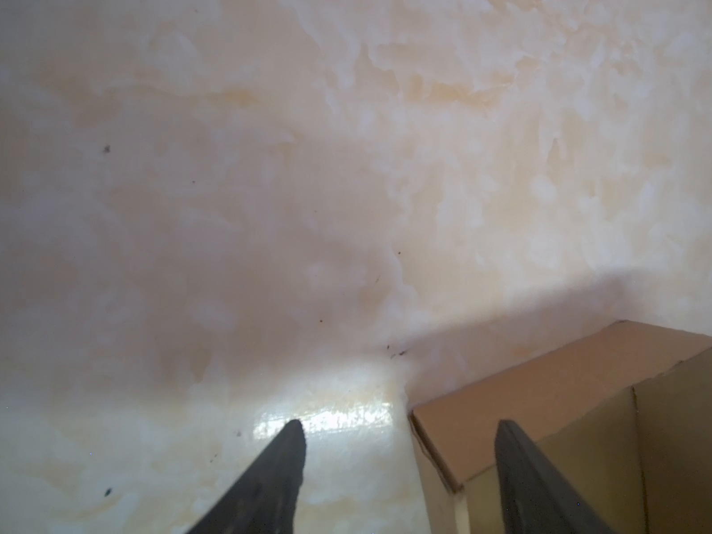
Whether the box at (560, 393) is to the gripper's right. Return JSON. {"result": true}
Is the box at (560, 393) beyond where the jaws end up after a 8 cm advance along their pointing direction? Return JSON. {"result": false}
